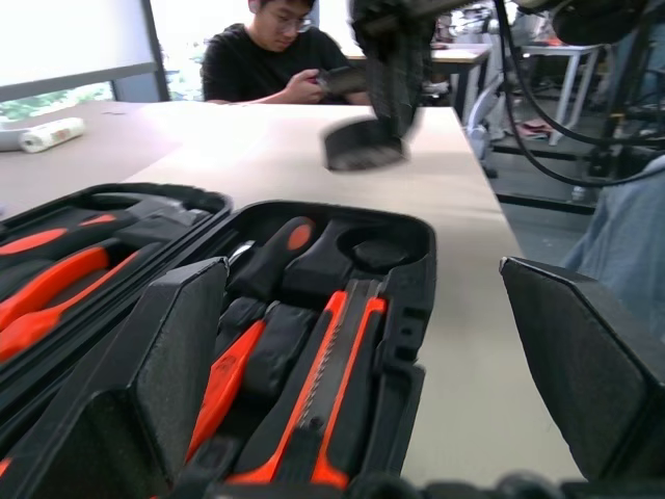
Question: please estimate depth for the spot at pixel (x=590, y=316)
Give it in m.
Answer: 0.069 meters

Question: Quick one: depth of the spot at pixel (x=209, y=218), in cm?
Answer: 27.7 centimeters

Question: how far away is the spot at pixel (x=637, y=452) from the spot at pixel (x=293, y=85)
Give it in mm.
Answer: 1002 millimeters

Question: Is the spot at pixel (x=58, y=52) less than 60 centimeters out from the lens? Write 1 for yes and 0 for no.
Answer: 0

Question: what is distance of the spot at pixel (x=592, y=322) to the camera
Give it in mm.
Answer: 69 millimeters

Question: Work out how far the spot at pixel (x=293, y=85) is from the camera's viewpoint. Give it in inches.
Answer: 37.8 inches

